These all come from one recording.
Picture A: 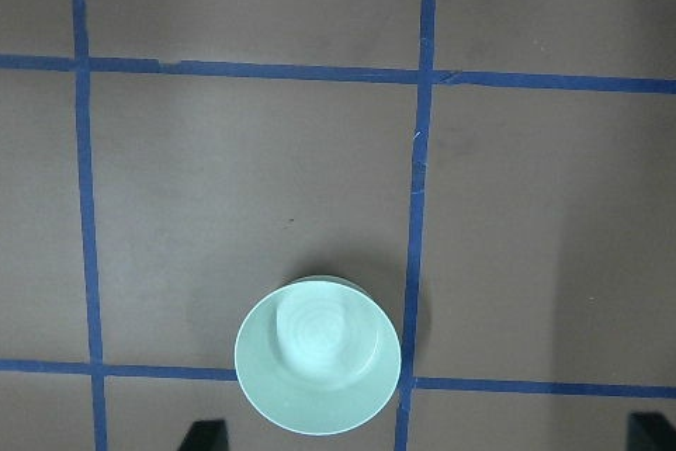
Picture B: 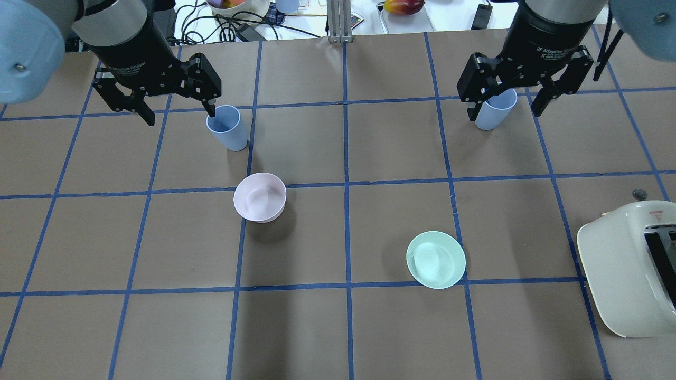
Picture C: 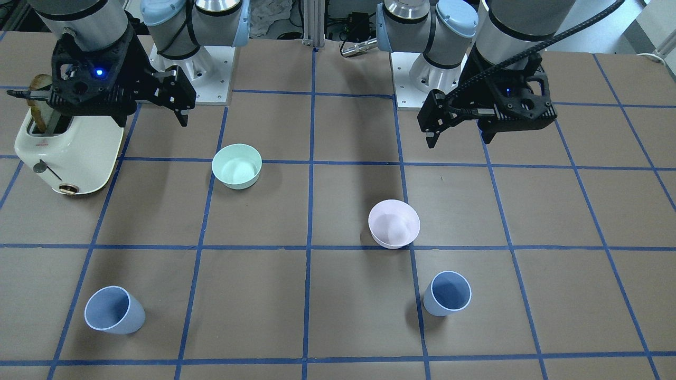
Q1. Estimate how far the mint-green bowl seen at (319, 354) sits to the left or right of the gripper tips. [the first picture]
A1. It's 58 mm to the left.

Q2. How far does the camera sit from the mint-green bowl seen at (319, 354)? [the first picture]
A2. Depth: 514 mm.

